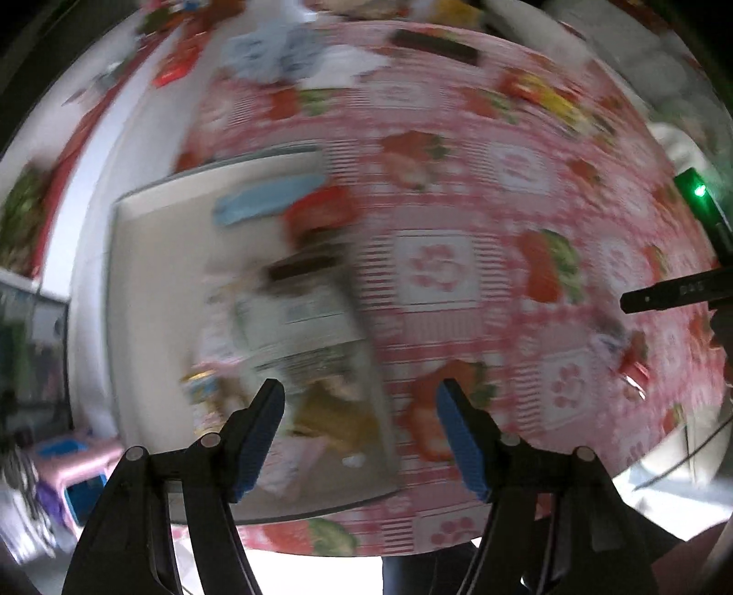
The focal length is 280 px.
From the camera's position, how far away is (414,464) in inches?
7.84

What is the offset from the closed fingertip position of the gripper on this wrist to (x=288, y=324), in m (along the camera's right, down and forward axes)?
(-0.042, -0.027, 0.032)

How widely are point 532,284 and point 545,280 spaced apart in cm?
1.9

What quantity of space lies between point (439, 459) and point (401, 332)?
11.0 cm

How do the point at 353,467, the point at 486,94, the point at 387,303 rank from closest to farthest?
the point at 353,467
the point at 387,303
the point at 486,94

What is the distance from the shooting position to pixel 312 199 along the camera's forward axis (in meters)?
0.209

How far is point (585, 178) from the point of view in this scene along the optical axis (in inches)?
10.21

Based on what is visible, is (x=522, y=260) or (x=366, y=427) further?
(x=522, y=260)

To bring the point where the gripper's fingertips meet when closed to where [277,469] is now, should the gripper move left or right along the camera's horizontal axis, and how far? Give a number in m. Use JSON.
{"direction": "left", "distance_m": 0.060}

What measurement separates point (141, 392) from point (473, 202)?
1.137ft

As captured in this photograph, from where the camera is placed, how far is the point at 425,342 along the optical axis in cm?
22.0

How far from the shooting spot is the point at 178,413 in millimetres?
179

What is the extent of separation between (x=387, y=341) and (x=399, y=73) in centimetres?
36.4

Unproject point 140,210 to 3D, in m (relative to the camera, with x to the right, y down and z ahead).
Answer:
(-0.220, -0.100, 0.204)

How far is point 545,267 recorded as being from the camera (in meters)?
0.234

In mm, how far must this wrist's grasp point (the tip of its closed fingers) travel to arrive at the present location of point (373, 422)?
79

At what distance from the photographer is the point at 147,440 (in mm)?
164

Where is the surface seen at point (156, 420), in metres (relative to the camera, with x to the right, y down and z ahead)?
(-0.167, 0.089, 0.172)

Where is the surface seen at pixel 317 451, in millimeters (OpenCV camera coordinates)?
(-32, 101, 184)

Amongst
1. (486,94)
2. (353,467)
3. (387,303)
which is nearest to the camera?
(353,467)

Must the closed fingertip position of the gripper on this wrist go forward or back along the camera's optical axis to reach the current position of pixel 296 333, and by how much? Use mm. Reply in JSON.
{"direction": "forward", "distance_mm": 32}

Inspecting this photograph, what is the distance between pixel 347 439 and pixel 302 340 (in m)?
0.082

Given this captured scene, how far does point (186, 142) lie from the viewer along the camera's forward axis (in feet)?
0.864

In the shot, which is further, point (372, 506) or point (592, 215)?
point (592, 215)

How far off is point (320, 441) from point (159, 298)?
0.178m

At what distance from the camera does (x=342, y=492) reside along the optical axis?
0.179 m
